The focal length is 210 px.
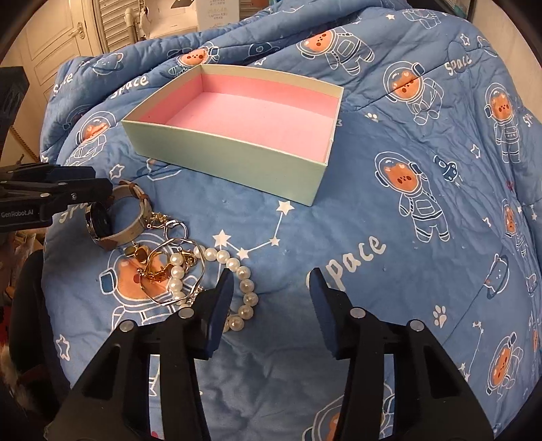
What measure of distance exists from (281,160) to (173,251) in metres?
0.10

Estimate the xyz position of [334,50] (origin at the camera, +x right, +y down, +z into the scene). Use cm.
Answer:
(9.2, -24.4, 21.8)

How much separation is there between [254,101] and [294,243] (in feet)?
0.68

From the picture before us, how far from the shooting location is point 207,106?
0.801 ft

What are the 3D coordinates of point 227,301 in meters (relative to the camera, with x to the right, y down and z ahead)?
(-0.022, 0.041, 0.096)

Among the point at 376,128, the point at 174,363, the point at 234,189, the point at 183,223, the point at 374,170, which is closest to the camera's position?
the point at 174,363

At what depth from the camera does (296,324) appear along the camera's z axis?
12.4 centimetres

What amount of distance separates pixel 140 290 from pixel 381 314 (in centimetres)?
17.8

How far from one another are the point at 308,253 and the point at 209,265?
0.07 meters

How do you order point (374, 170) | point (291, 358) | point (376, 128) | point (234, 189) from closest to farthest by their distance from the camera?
point (291, 358) → point (234, 189) → point (374, 170) → point (376, 128)

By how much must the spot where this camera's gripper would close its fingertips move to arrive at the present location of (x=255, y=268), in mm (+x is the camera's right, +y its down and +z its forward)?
(-12, -2, 14)

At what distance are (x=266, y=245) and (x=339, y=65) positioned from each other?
0.929ft

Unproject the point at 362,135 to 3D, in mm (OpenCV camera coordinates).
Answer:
(115, -105, 229)

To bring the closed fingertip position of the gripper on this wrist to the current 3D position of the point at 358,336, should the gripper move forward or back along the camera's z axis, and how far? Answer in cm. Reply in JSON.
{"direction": "back", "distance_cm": 6.6}

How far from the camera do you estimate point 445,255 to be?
14.9cm

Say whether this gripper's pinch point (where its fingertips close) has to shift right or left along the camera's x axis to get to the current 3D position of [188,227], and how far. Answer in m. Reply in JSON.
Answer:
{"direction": "left", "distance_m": 0.066}

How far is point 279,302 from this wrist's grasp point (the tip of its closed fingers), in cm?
2.0

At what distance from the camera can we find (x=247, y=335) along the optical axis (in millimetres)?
119

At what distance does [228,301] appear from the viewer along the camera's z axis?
0.10 metres

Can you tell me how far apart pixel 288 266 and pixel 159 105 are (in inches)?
8.92

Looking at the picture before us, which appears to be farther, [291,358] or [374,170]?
[374,170]

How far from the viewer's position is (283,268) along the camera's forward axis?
5.67 inches

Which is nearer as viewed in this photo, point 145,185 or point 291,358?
point 291,358

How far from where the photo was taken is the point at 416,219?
0.553 feet

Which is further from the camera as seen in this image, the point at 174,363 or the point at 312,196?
the point at 312,196

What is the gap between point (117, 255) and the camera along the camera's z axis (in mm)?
135

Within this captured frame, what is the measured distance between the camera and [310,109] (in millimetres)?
242
